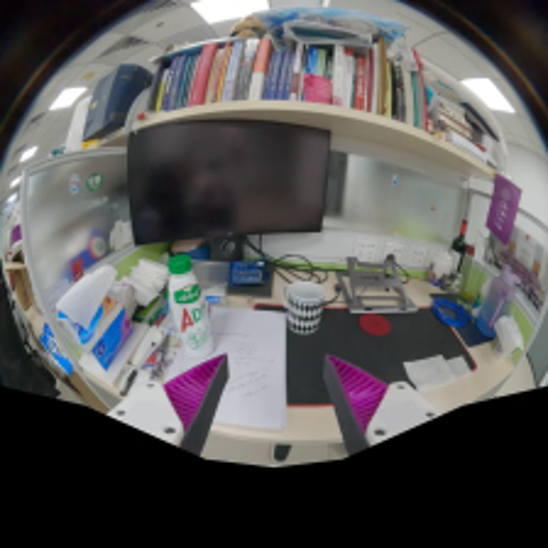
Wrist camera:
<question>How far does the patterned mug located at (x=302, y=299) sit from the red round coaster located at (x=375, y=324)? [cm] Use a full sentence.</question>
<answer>A straight line from the red round coaster located at (x=375, y=324) to the patterned mug located at (x=302, y=299) would be 21.1 cm long.</answer>
